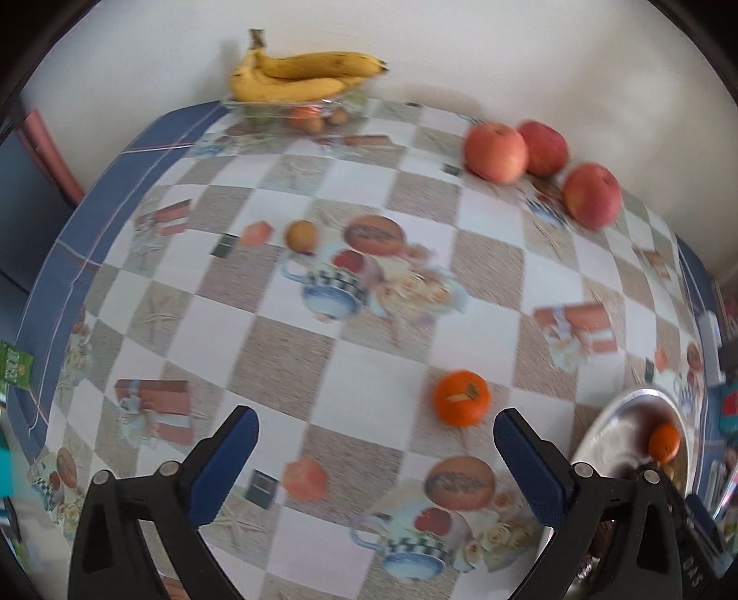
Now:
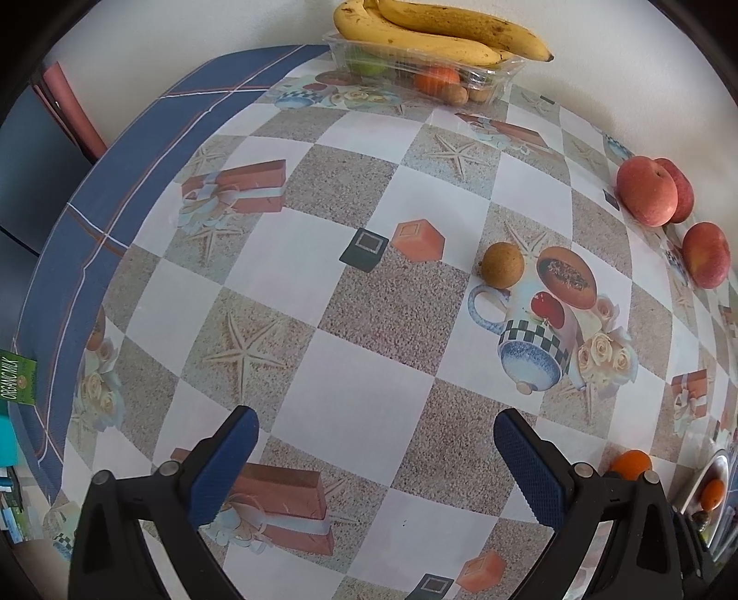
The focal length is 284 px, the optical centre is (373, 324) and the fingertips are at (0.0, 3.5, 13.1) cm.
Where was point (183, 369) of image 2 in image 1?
[126, 330]
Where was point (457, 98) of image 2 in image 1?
[312, 128]
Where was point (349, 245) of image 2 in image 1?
[216, 244]
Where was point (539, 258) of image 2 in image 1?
[346, 227]
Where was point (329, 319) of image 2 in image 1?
[200, 288]
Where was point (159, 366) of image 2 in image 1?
[114, 332]
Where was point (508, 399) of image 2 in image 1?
[309, 326]
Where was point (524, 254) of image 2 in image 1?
[331, 226]
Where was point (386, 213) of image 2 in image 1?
[240, 221]
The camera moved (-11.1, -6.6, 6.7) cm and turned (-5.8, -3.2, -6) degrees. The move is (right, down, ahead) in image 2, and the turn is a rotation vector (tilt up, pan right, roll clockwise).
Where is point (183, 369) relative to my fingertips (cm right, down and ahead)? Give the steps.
Match in image 1: (126, 330)
Lens distortion: too large to triangulate
Estimated depth ≈ 14.2 cm
Right of the camera ≈ -11.5 cm
Down from the camera ≈ 2.7 cm
Offset = (right, down, depth) - fingertips = (-11.5, 2.7, 14.2) - (0.0, 3.5, 13.1) = (-11.5, -0.8, 1.1) cm
Between the fingers? no
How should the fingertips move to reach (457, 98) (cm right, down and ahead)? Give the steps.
Match in image 1: (312, 128)
Lens distortion: too large to triangulate
Estimated depth ≈ 19.3 cm
Right of the camera ≈ 7.8 cm
Down from the camera ≈ -21.0 cm
Offset = (right, down, depth) - fingertips = (7.8, -21.0, 19.3) - (0.0, 3.5, 13.1) = (7.8, -24.5, 6.2) cm
Between the fingers? no
